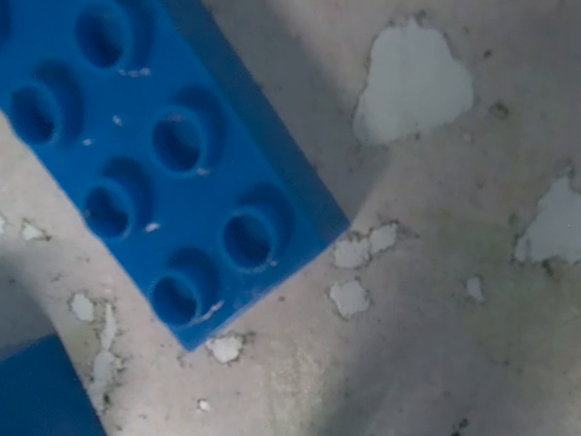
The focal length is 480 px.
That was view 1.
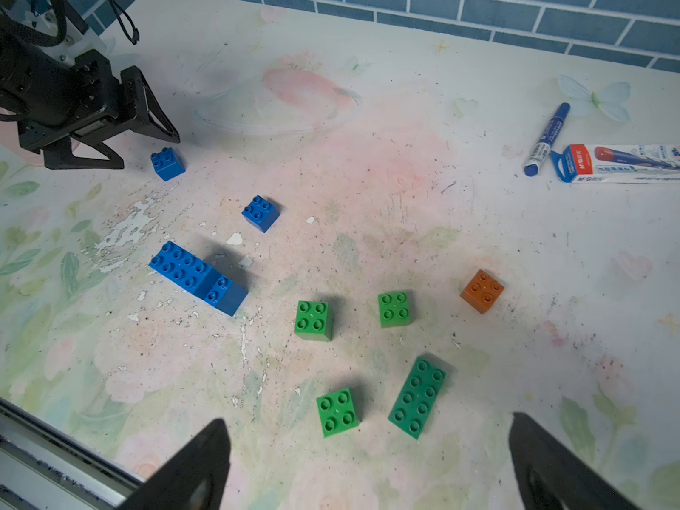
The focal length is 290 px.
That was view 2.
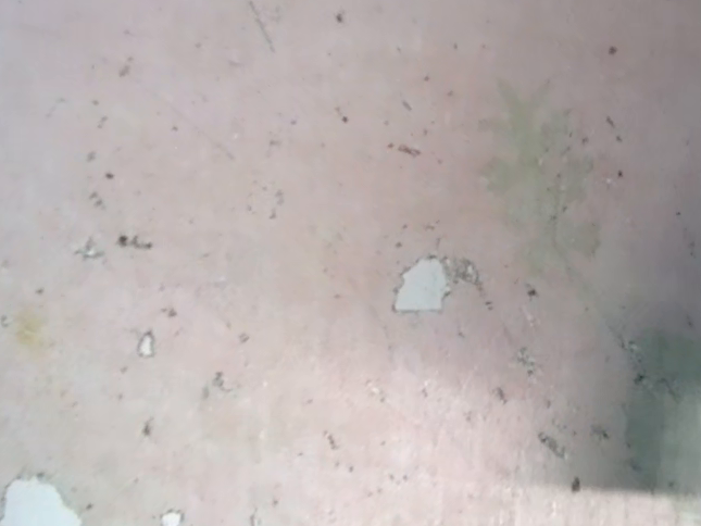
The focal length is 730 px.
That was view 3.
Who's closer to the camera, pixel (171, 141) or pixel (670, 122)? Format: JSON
{"value": "pixel (670, 122)"}

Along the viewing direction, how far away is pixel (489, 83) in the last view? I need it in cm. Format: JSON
{"value_cm": 14.0}

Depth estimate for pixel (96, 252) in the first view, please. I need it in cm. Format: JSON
{"value_cm": 11.1}

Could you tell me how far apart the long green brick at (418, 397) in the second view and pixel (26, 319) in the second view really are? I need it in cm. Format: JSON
{"value_cm": 47.9}

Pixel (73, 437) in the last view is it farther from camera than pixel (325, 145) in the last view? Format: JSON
{"value": true}

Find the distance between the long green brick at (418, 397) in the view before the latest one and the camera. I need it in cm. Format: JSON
{"value_cm": 26.5}

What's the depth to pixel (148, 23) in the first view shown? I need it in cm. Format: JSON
{"value_cm": 7.7}

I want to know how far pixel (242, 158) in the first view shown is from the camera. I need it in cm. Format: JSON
{"value_cm": 7.5}

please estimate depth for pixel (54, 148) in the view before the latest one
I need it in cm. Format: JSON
{"value_cm": 34.0}

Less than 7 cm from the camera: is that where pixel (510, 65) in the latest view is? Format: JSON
{"value": false}

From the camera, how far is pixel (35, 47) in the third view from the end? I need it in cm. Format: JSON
{"value_cm": 8.4}

